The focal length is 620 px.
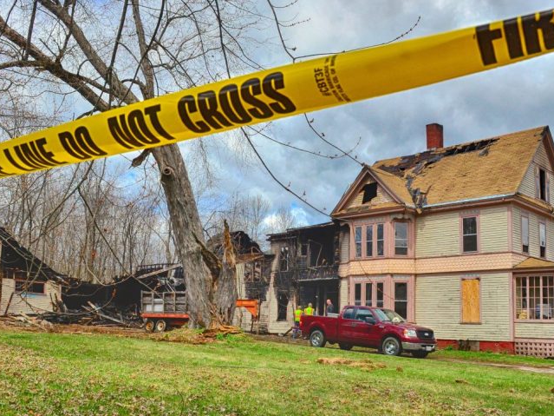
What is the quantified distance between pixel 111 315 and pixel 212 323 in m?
25.8

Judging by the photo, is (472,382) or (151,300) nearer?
(472,382)

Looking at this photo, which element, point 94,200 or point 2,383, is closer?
point 2,383

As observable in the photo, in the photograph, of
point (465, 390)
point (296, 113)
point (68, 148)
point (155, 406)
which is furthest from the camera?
point (465, 390)

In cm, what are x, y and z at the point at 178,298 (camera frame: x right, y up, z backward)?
(-579, -529, -3655)

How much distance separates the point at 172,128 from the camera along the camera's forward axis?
16.4ft

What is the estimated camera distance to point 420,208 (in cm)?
3255

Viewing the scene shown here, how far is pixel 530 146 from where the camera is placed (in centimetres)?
3186

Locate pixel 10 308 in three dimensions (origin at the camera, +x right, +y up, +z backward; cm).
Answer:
(-1791, -677, -4224)

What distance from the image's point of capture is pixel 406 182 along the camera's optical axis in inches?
1401

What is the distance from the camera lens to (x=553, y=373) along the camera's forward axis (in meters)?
19.5

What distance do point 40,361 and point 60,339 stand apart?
16.8 ft

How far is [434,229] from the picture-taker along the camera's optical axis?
32.3 m

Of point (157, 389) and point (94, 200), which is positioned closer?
point (157, 389)

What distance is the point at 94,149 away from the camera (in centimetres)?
570

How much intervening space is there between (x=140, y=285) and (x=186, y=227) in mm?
27735

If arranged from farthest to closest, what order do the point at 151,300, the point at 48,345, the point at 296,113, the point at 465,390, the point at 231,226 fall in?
the point at 231,226 > the point at 151,300 > the point at 48,345 > the point at 465,390 > the point at 296,113

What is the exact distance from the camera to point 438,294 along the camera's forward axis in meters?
31.3

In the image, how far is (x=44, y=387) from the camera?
7957mm

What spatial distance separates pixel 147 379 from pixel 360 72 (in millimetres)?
6946

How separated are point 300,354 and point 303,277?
927 inches

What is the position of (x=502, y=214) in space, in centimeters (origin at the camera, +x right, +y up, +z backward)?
(1083, -29, -2960)

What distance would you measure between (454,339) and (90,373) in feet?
78.9
